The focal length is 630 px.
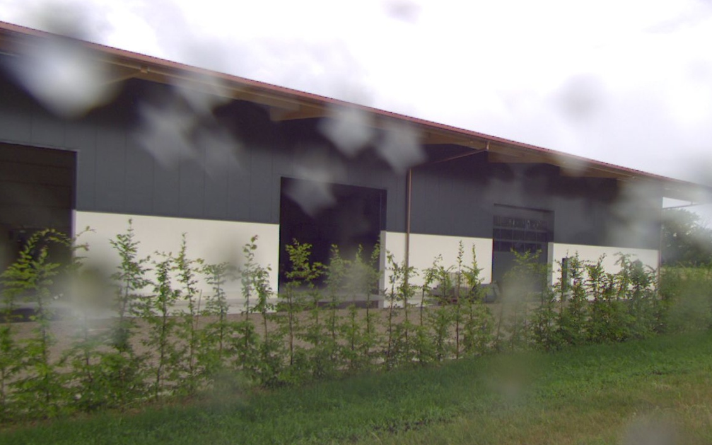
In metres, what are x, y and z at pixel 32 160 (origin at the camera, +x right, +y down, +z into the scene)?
(-20.53, -3.76, 41.19)

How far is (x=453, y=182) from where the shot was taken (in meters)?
33.4

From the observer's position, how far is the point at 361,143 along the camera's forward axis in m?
29.6

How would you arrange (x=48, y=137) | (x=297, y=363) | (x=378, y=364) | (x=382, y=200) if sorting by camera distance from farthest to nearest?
(x=382, y=200), (x=48, y=137), (x=378, y=364), (x=297, y=363)

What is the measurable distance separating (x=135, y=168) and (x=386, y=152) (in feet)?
39.6

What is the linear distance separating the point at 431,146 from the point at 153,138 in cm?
1434

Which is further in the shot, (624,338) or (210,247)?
(210,247)

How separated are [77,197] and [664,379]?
19.2 m

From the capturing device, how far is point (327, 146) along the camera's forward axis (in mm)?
28335

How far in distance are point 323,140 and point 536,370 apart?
19.8 metres

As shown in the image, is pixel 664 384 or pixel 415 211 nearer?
pixel 664 384

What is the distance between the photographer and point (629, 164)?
34.7 m

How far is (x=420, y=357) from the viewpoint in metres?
9.33

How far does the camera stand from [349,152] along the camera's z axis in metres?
29.1

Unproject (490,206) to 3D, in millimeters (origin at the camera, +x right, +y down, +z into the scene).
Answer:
(7596, -866, 35117)

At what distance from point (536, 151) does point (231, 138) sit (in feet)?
46.6

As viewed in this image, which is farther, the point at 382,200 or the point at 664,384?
the point at 382,200

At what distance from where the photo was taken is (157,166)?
23652 mm

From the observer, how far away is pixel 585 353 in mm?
10962

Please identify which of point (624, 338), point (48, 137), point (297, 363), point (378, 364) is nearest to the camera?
point (297, 363)

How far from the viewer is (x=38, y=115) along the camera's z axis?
21.3 m

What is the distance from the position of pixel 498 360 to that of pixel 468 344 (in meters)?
0.58

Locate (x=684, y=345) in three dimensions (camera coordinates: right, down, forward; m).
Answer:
(6.93, 2.50, 12.76)
